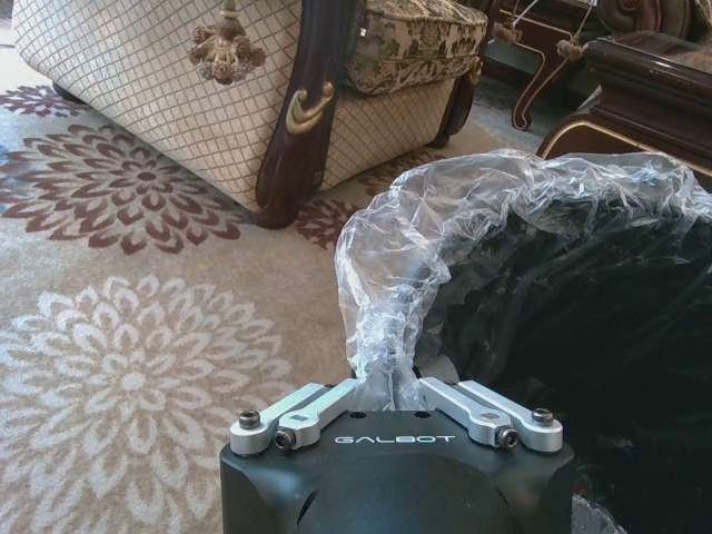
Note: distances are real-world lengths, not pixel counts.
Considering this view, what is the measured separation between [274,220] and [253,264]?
12.7cm

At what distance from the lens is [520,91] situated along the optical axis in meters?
2.43

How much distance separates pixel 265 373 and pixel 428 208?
1.743ft

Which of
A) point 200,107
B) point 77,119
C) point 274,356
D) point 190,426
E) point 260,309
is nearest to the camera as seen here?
point 190,426

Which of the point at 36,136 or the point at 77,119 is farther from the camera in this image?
the point at 77,119

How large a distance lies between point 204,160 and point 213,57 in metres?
0.33

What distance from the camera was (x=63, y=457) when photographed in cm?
50.9

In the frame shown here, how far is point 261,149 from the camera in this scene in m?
0.80

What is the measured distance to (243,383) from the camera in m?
0.64

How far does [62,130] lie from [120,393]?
31.35 inches

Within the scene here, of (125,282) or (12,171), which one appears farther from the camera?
(12,171)

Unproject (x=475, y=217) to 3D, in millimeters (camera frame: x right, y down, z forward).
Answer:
(52, -25, 193)

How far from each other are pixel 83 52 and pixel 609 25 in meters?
1.64

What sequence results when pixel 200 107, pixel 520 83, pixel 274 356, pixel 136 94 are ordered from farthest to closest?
pixel 520 83 > pixel 136 94 > pixel 200 107 > pixel 274 356

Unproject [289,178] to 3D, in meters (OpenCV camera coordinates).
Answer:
(-0.133, -0.185, 0.859)

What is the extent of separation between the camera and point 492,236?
0.20 meters

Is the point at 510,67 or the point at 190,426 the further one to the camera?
the point at 510,67

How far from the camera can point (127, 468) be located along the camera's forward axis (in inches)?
20.29

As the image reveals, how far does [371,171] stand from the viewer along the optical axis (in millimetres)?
1250

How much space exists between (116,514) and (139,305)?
0.32 m

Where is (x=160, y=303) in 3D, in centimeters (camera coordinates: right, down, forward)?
(-32.4, 4.9, 71.7)

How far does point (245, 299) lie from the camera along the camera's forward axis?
76.6cm

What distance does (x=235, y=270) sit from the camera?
0.81 m
